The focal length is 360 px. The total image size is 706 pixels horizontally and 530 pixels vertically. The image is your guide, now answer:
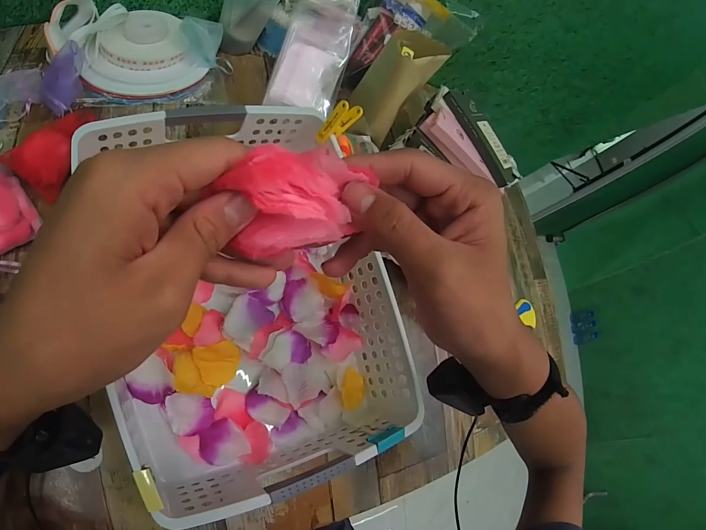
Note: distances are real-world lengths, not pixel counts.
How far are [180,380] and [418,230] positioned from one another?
0.236m

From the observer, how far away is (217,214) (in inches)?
5.28

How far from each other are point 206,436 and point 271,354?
0.322 feet

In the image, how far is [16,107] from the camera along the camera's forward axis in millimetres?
252

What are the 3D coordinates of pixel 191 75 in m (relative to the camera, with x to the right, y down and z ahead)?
(-0.199, -0.255, 0.392)

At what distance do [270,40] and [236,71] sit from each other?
8.3cm

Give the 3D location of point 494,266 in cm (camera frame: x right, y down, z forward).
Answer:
(7.3, 0.0, 17.3)

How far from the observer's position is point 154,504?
177 mm

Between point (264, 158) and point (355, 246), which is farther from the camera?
point (355, 246)

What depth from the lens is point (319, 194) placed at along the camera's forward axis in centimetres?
14.9

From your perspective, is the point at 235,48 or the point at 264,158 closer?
the point at 264,158

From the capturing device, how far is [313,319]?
36.1 centimetres

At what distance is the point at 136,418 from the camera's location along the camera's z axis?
0.248 m

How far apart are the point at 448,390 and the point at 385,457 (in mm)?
165

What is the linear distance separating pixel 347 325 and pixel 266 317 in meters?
0.093

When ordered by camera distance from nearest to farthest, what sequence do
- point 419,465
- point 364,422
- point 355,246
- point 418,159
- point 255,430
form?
point 418,159
point 355,246
point 255,430
point 364,422
point 419,465

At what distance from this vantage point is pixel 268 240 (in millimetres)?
148

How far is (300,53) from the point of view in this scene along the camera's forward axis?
0.450 meters

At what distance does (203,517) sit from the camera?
0.191 m

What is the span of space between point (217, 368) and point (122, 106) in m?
0.323

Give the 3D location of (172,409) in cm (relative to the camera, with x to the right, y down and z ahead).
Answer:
(-15.0, 12.6, 26.3)

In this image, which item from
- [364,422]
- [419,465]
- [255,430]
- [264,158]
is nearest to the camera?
[264,158]

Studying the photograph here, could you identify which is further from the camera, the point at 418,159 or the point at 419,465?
the point at 419,465
